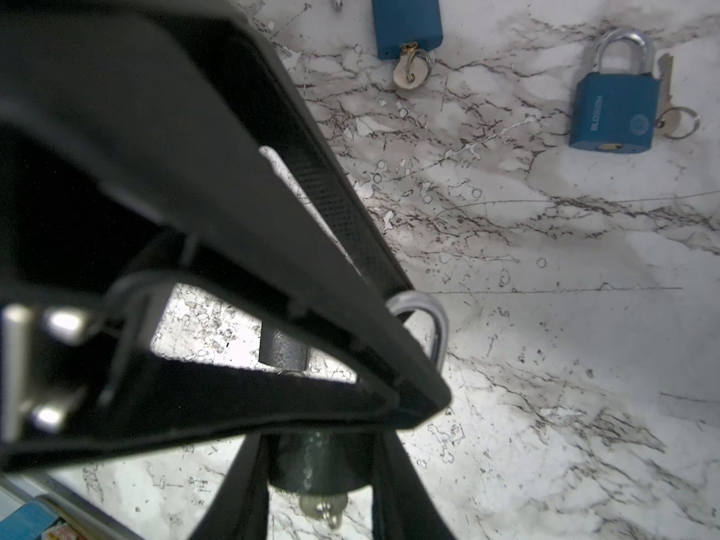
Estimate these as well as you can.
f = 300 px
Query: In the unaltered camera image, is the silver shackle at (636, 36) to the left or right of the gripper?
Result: right
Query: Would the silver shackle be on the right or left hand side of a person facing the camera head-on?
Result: left
